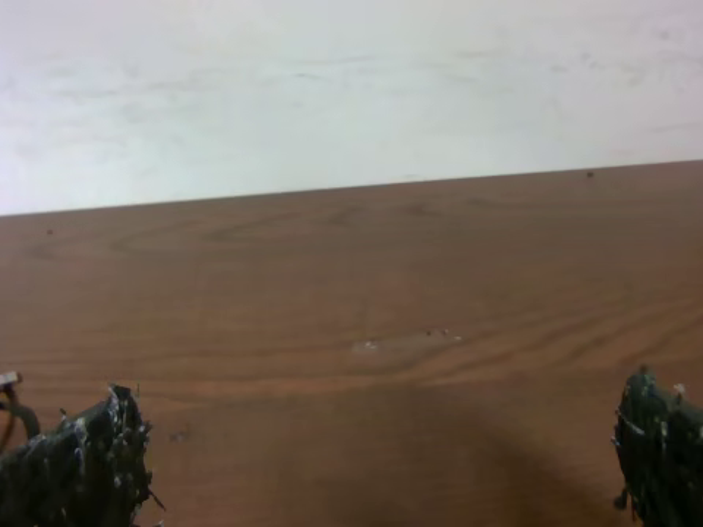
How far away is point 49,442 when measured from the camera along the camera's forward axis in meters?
0.08

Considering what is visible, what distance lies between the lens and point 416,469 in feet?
0.88

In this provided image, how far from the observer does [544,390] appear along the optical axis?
0.31 meters

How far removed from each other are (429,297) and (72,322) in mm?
307

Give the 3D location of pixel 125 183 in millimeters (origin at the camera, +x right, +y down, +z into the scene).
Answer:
(-283, -100, 606)

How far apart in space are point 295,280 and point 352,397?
155mm

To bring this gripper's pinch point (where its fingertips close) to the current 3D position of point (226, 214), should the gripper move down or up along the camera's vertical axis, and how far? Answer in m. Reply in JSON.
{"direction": "up", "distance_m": 0.093}

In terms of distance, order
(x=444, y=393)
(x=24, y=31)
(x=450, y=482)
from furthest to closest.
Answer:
(x=24, y=31)
(x=444, y=393)
(x=450, y=482)

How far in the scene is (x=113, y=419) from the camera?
8.8 cm

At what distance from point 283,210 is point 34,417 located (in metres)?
0.33

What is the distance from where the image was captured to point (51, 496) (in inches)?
2.84

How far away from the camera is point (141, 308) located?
426mm

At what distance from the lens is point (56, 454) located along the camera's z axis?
0.247 feet

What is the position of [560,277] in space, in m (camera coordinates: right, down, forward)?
(0.185, 0.012, 0.412)

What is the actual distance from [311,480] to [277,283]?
0.682 feet

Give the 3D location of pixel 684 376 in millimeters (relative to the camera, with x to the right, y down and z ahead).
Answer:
(222, 76, 305)

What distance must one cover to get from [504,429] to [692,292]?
8.86 inches

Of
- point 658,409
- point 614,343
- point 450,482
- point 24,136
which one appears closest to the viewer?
point 658,409

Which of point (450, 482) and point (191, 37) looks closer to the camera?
point (450, 482)

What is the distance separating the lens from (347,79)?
552 millimetres

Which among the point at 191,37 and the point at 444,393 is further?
the point at 191,37

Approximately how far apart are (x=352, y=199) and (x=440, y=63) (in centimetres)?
18.9

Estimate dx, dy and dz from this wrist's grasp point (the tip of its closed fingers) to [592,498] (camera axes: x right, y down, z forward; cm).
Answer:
(12.3, 8.9, 14.8)

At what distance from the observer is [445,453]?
0.899ft

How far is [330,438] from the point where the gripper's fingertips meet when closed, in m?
0.21

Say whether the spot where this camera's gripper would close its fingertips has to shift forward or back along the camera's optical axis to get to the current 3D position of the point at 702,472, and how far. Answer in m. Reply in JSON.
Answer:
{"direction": "back", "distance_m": 0.029}
